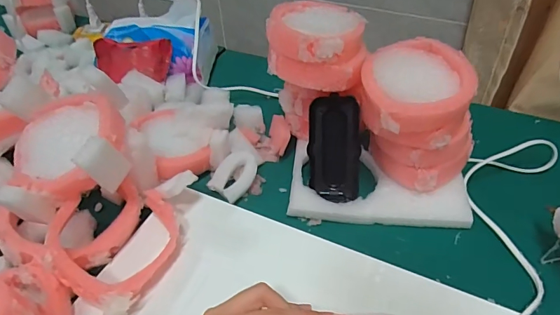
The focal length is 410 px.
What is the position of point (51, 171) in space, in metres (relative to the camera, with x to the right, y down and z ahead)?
(-0.202, 0.012, 0.364)

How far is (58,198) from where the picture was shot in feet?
1.172

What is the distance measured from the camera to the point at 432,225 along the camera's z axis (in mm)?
401

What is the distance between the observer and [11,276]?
0.345 meters

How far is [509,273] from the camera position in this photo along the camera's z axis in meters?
0.363

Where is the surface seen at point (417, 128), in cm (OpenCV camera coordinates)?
(12.1, -2.6, 35.9)

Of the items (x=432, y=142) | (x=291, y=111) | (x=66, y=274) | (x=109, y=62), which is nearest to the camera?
(x=66, y=274)

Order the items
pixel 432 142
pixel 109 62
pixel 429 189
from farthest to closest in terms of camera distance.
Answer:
pixel 109 62
pixel 429 189
pixel 432 142

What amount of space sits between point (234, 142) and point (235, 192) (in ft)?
0.213

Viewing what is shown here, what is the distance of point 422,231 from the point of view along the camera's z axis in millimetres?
403

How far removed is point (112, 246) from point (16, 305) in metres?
0.109

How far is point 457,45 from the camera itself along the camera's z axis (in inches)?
23.58

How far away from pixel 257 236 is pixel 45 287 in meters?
0.181

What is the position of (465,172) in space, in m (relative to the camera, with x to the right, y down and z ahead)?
(0.195, 0.015, 0.430)

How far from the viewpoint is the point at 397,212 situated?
0.408 m

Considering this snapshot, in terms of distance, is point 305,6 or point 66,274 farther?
point 305,6

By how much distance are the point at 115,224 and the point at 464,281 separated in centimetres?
32.0

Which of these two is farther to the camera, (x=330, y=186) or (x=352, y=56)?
(x=330, y=186)

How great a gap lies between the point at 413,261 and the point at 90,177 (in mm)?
295

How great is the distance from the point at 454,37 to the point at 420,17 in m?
0.062

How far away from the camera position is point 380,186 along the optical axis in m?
0.426

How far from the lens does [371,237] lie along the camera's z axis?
1.313 ft

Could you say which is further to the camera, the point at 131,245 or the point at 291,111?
the point at 291,111
